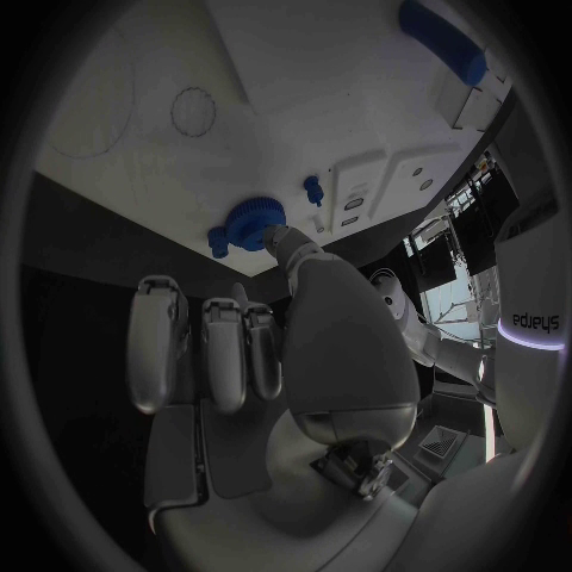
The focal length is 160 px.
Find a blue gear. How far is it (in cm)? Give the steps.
Pixel: (247, 223)
Opposite edges: (234, 244), (274, 199)
Size in the image = √((274 - 234)² + (244 - 199)²) = 60 px
Physical size ≈ 5.2 cm
Distance = focal length × physical size / size in the image = 160 × 5.2 / 60 = 13.9 cm
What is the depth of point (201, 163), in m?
0.082
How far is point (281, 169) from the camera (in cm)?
11.0
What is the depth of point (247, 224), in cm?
13.5
